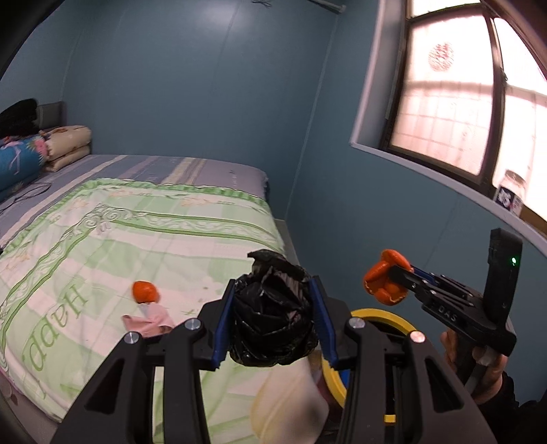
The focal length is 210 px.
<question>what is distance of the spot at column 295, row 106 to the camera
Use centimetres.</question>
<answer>Close to 149.3 cm.</answer>
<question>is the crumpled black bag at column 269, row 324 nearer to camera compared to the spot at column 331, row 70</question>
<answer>yes</answer>
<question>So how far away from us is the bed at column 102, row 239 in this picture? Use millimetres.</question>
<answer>Looks like 459 mm.</answer>
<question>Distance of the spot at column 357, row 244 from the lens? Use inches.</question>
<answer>Maybe 31.8 in.</answer>
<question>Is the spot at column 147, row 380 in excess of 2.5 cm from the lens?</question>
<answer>yes</answer>
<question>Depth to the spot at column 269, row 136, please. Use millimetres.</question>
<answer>About 1603 mm.</answer>
